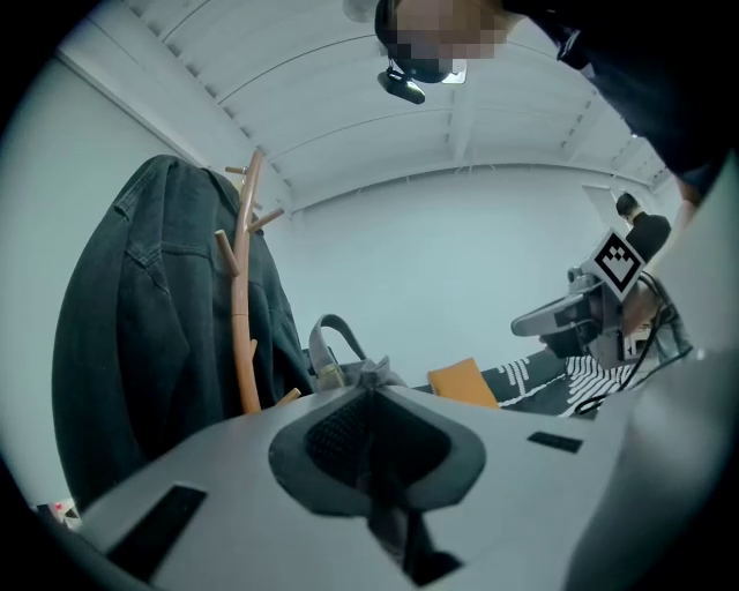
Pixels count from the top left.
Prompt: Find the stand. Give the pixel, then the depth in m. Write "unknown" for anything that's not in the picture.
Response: (239, 311), 0.28 metres

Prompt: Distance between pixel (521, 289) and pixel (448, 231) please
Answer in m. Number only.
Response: 0.93

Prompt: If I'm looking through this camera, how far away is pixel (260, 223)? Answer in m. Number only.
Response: 0.34

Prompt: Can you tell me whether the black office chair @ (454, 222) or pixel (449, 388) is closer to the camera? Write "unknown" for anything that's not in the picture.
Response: unknown

